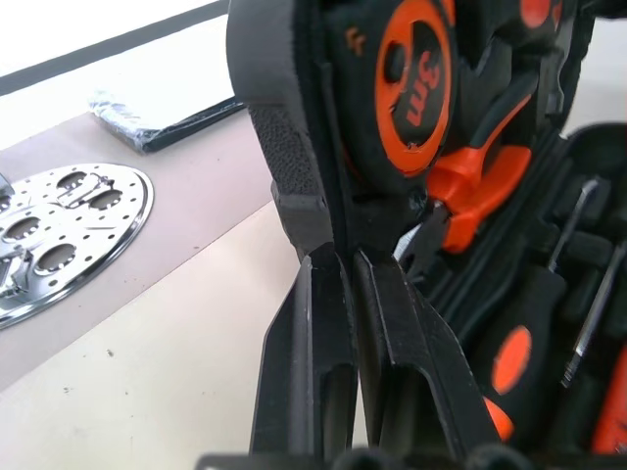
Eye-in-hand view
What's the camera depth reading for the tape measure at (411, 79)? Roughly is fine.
approximately 0.09 m
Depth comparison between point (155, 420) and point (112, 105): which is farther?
point (112, 105)
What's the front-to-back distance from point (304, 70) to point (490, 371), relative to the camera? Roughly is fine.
approximately 0.07 m
